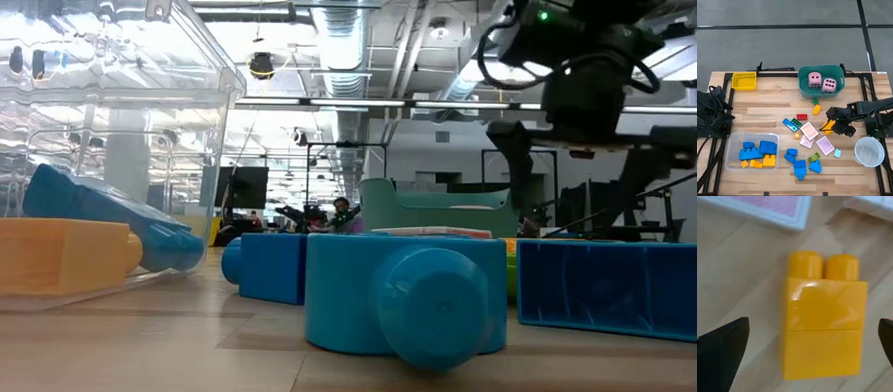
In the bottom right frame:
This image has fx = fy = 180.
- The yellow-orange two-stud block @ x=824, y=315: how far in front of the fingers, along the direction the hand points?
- approx. 2.0 centimeters
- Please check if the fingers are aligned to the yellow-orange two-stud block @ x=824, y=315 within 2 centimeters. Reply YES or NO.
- YES
